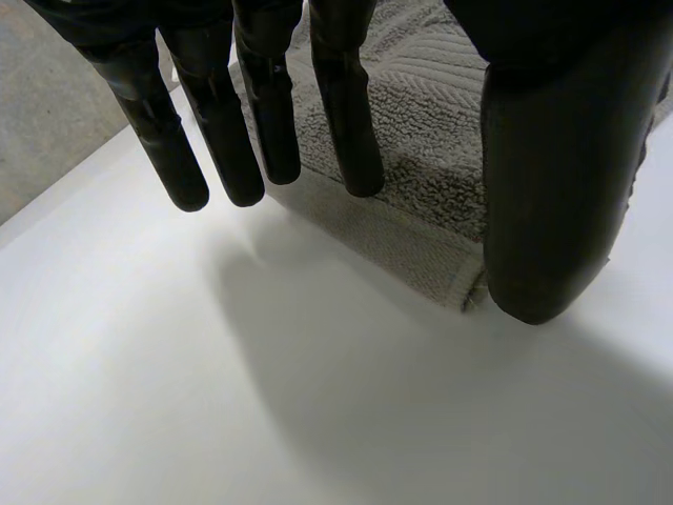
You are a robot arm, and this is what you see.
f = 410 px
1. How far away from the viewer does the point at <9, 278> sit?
Around 35.2cm.
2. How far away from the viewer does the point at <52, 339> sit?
Around 28.7cm.
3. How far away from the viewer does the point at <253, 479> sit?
Around 18.8cm.
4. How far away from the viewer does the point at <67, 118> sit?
Around 53.3cm.
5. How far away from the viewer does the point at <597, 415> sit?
Around 16.6cm.
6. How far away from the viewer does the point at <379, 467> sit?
Around 17.6cm.
